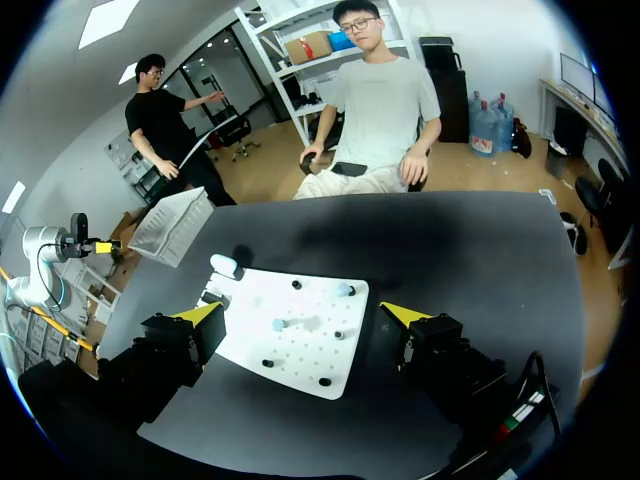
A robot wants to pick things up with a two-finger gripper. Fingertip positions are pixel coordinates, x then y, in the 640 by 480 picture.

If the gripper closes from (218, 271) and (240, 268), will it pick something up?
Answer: No

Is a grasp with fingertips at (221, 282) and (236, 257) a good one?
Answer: Yes

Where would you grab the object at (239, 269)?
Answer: [[222, 282], [237, 258]]

